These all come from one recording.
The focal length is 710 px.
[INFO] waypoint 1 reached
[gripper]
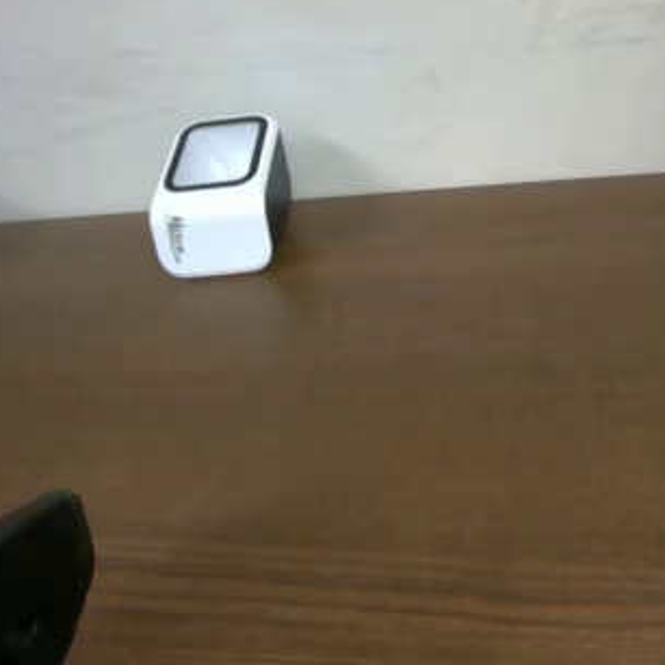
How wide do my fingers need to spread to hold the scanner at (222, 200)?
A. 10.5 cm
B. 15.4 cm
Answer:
A.
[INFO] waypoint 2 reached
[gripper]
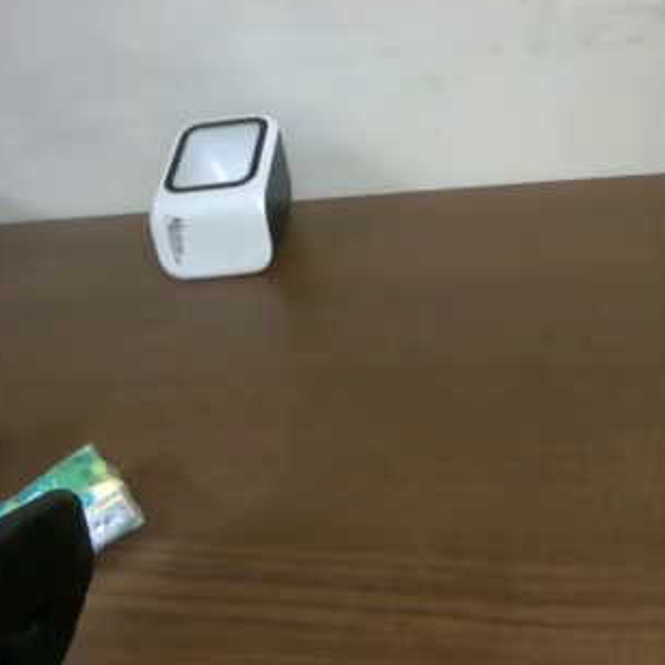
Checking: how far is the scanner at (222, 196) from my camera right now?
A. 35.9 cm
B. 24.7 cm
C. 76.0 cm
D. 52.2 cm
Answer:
D.
